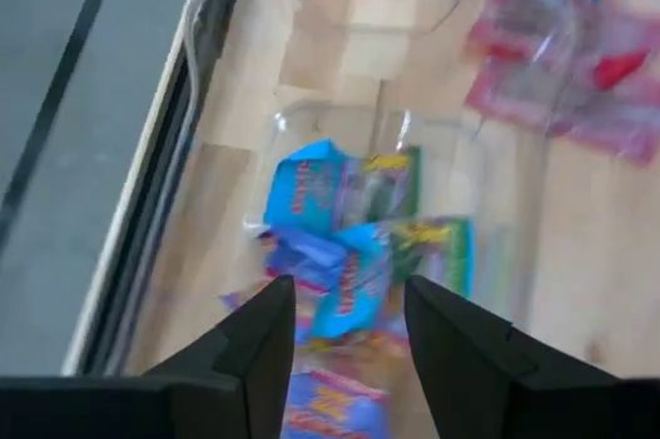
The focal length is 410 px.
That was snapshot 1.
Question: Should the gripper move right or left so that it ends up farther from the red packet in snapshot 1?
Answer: left

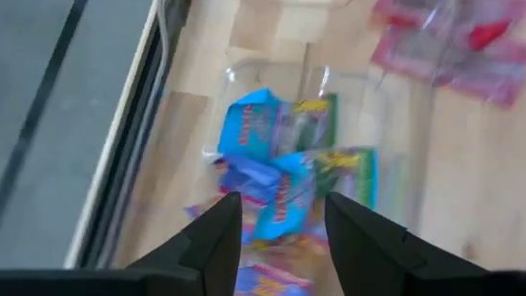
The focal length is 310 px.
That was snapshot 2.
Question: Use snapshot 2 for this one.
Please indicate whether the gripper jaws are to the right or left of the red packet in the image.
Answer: left

